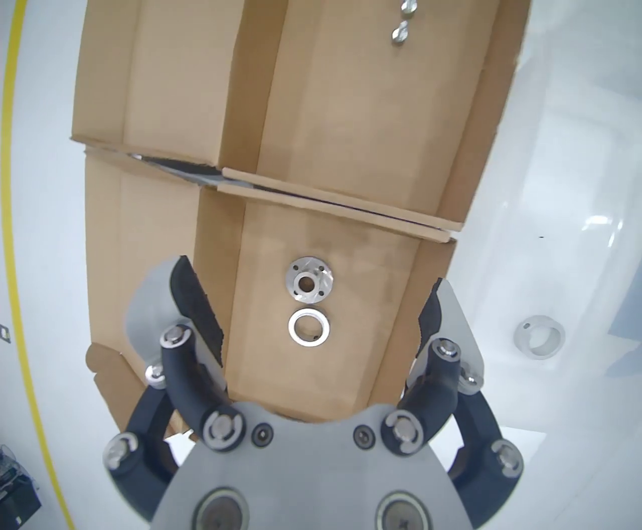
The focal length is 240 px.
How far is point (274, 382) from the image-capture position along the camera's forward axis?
1.076 ft

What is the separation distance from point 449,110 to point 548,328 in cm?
26.0

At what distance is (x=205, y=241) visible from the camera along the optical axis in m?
0.243

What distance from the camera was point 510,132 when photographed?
0.224m

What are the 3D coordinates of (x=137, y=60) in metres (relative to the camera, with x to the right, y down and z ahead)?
(-0.217, -0.256, 0.272)

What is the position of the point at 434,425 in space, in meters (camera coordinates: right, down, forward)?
(0.033, 0.043, 0.063)

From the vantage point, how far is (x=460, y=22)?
0.206 meters

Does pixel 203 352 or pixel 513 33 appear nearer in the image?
pixel 203 352

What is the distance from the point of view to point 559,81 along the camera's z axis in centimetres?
20.6

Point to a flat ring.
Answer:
(309, 328)

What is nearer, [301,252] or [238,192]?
[238,192]

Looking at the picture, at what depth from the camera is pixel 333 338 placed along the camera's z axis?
29.9 centimetres

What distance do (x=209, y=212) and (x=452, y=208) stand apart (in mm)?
230

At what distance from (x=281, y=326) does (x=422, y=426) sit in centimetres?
25.7

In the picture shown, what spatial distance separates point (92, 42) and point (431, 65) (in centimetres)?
39.8

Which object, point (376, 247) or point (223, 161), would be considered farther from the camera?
point (376, 247)

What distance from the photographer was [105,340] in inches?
15.76

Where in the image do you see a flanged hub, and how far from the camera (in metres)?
(309, 279), 0.280 metres

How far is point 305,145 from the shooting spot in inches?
10.00
